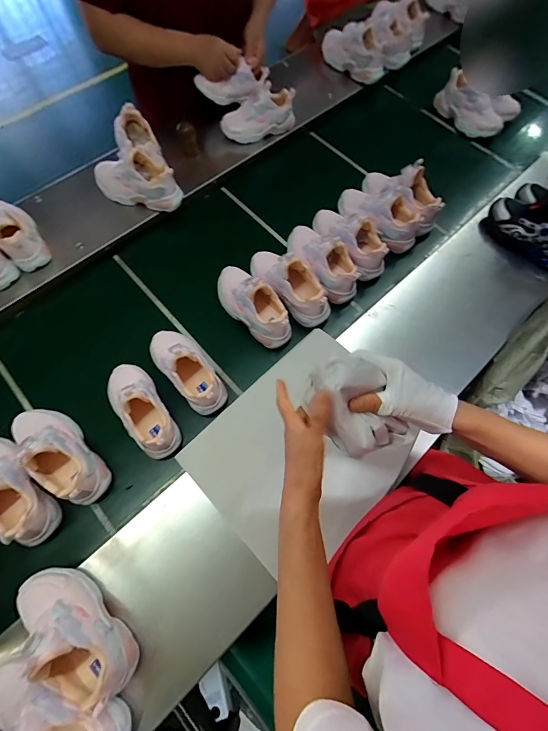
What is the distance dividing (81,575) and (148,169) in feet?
2.592

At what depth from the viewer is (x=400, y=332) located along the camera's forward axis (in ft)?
2.269

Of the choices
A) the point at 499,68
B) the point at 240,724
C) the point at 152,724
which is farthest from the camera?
the point at 240,724

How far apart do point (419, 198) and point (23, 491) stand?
0.966 metres

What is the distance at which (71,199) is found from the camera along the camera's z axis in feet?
6.806

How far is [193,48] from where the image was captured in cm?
74.8

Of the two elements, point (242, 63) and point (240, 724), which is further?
point (240, 724)

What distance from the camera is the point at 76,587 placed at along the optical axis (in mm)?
495

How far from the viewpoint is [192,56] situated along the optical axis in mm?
763

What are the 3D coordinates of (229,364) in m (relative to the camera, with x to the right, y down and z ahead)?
(-0.093, -0.002, 0.723)

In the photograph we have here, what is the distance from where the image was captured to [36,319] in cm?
72.7

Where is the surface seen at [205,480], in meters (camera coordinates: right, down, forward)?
(-0.114, 0.190, 0.567)

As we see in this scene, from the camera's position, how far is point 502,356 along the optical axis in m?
0.661

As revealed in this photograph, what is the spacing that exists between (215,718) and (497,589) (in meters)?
1.183

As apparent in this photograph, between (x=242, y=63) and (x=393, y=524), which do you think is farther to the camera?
(x=242, y=63)

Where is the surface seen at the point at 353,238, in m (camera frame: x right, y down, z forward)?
(0.166, -0.265, 0.715)

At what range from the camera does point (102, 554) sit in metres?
0.535

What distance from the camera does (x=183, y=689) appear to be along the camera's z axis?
1.612 ft

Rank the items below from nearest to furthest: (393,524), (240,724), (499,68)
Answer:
(393,524), (499,68), (240,724)

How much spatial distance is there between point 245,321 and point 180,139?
50.7 cm

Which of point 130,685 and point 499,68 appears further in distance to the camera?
point 499,68

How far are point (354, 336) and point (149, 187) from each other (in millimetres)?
543

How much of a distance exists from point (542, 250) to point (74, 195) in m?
2.339
